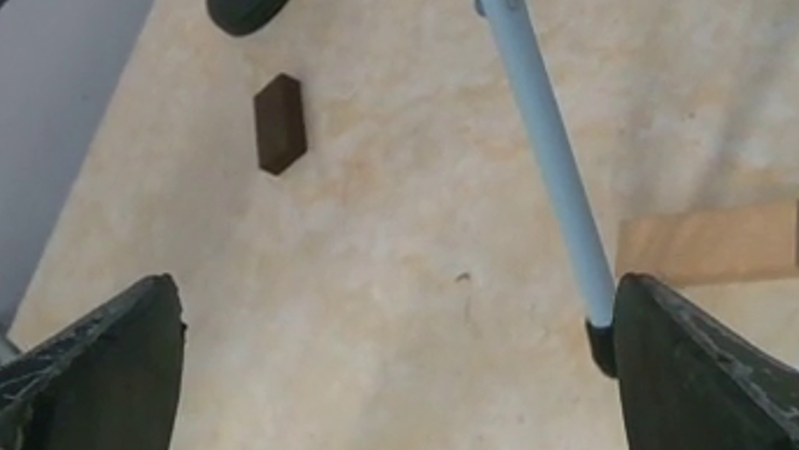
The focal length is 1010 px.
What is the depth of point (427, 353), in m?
0.47
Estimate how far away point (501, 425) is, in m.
0.43
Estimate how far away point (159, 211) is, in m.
0.71
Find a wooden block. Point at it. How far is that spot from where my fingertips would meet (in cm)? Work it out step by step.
Where the fingertips would meet: at (397, 293), depth ≈ 14.9 cm
Wooden block: at (713, 243), depth ≈ 37.1 cm
Forward = object depth - fingertip depth = 37.1 - 14.9 = 22.2 cm
Right of the fingertips ≈ 11.1 cm
Down from the fingertips ≈ 1.3 cm
Distance = √(forward² + right² + down²) = √(22.2² + 11.1² + 1.3²) = 24.9 cm
